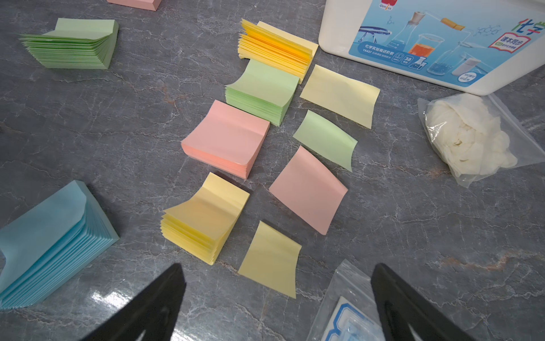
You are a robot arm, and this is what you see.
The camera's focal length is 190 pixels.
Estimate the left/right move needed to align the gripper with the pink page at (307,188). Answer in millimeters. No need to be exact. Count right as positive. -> 34
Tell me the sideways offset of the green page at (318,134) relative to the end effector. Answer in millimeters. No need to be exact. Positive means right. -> 53
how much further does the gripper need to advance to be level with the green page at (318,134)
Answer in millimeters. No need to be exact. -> 182
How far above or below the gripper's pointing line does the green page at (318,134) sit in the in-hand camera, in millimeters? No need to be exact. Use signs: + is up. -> 9
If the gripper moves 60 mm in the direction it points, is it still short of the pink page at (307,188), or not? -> Yes.
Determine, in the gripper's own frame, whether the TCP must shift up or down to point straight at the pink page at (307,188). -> down
